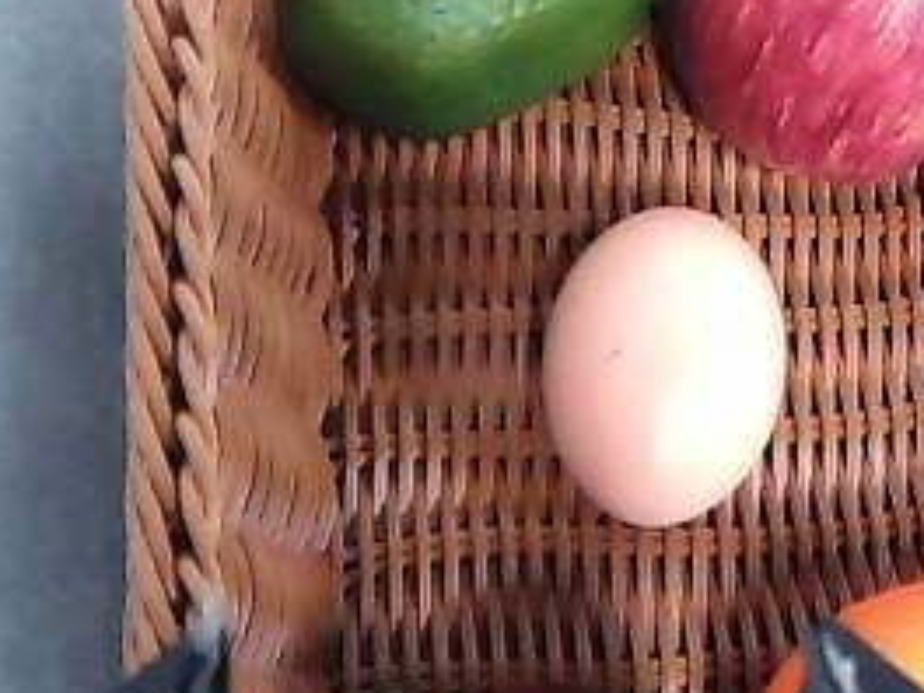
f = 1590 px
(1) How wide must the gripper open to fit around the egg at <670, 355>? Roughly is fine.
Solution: 43 mm.
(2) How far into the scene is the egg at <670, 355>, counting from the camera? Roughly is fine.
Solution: 273 mm.
